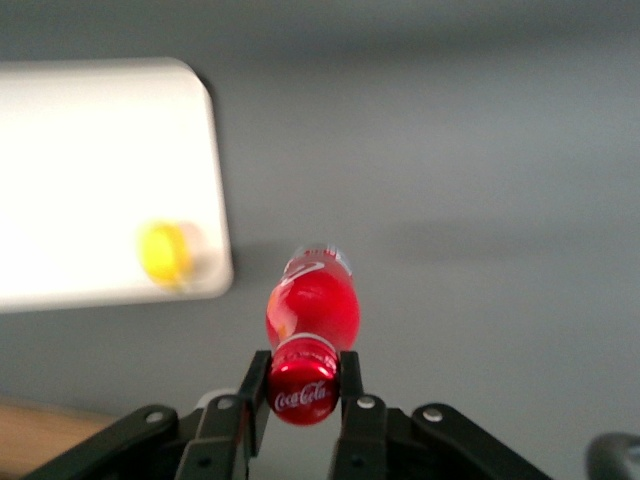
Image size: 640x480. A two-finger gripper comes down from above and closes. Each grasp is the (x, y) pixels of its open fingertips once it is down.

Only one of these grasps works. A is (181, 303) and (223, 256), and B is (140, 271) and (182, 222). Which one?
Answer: B

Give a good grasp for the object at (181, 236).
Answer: [[131, 265], [199, 243]]

